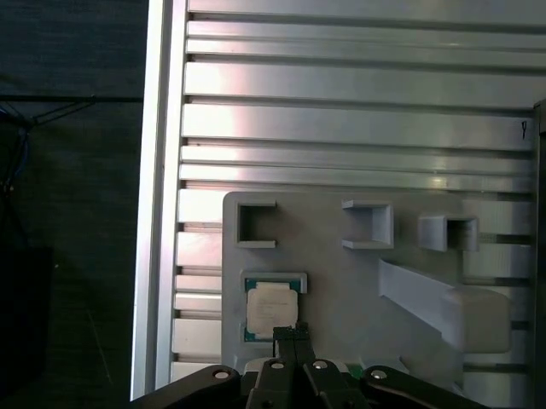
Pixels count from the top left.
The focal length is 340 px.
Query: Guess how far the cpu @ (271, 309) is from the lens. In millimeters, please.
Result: The depth is 288 millimeters.
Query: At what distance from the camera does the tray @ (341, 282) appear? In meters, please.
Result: 0.304 meters.
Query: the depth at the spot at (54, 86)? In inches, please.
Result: Depth: 47.0 inches.
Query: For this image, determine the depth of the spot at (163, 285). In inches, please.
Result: 12.3 inches, roughly.
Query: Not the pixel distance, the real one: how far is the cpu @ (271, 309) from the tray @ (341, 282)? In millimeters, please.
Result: 68 millimeters
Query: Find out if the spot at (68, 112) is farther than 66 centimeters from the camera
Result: yes
